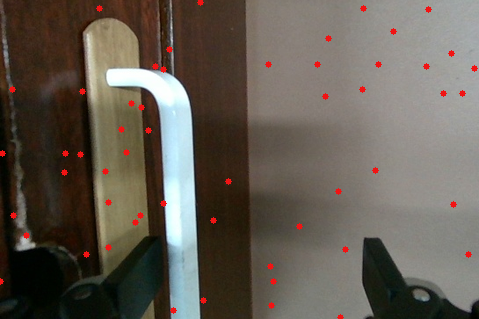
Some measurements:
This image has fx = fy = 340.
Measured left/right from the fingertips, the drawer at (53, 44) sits 7.0 cm to the left.
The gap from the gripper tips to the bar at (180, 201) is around 5.3 cm.
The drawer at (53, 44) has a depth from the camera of 11.8 cm.
